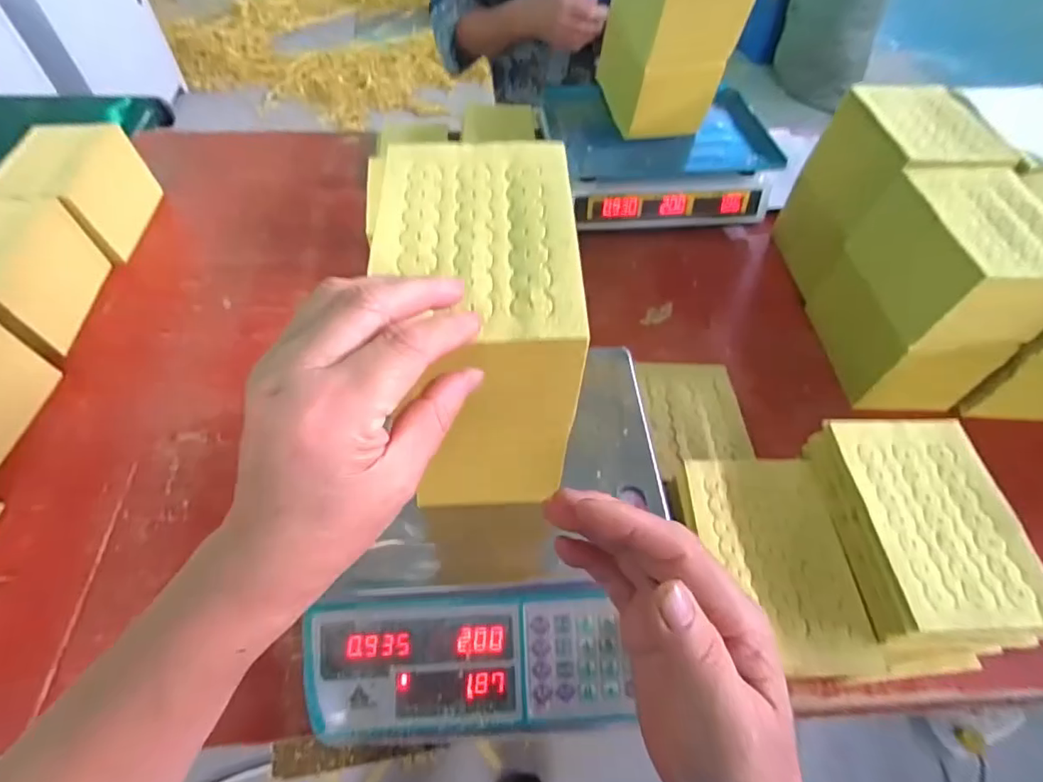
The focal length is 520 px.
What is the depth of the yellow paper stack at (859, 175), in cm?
68.6
